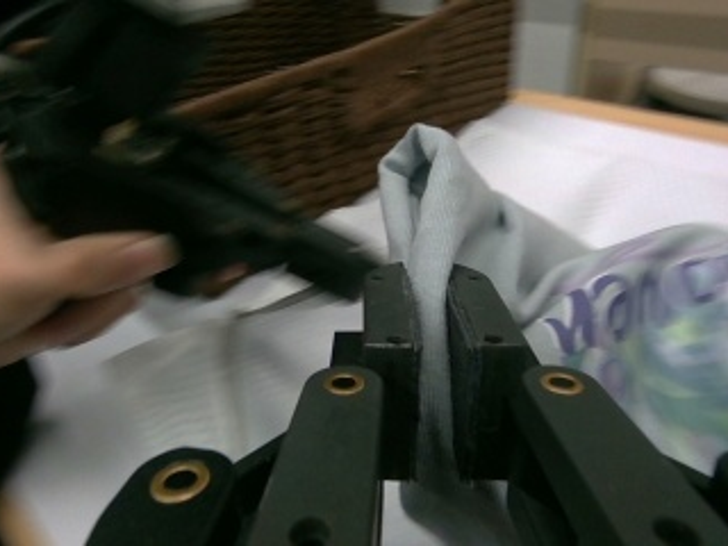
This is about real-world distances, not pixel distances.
* **direct distance pixel (126, 506)–pixel (492, 117):** 18.7 inches
* **pixel (126, 506) camera depth:** 2.1 inches
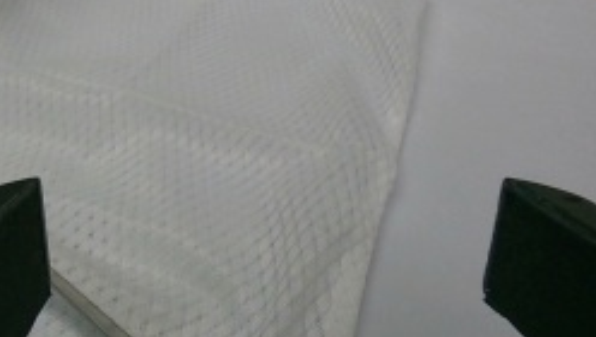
* **direct distance pixel (70, 54)–pixel (260, 210):** 6.2 inches
* **pixel (32, 205) camera depth:** 3.3 inches
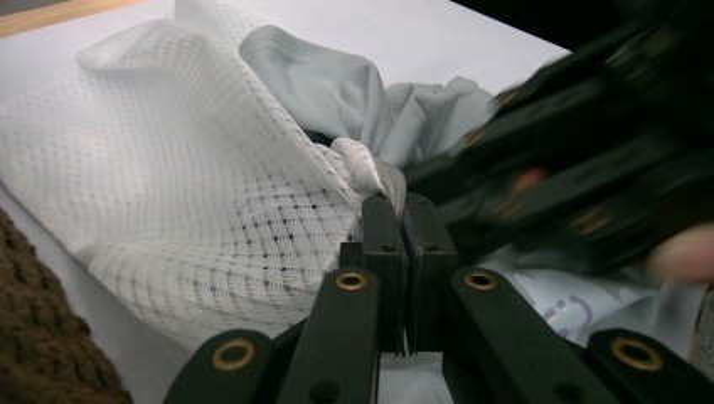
* **direct distance pixel (640, 170)–pixel (110, 359):** 8.0 inches
* **pixel (391, 347) camera depth:** 3.0 inches
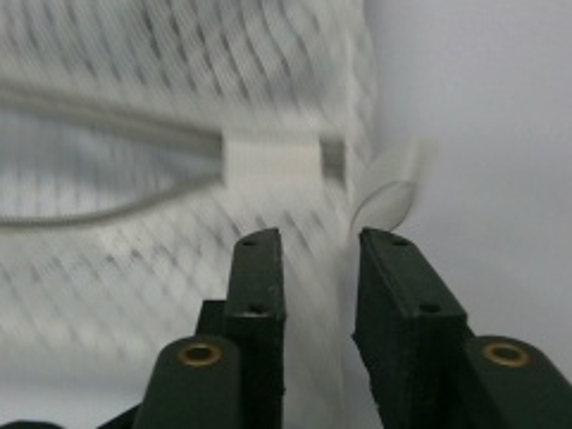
* **direct distance pixel (334, 253)–pixel (265, 384):** 2.4 inches
* **pixel (337, 160) camera depth:** 5.9 inches
